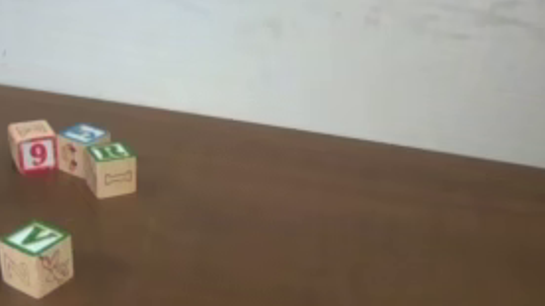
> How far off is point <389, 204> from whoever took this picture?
Roughly 0.523 m.
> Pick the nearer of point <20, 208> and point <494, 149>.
Should be point <20, 208>.
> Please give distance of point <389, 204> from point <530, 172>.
0.176 m
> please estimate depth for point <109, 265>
Point <109, 265> sits about 0.410 m away.
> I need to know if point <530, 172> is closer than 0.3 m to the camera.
Nope.
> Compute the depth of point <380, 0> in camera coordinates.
Its depth is about 0.575 m.
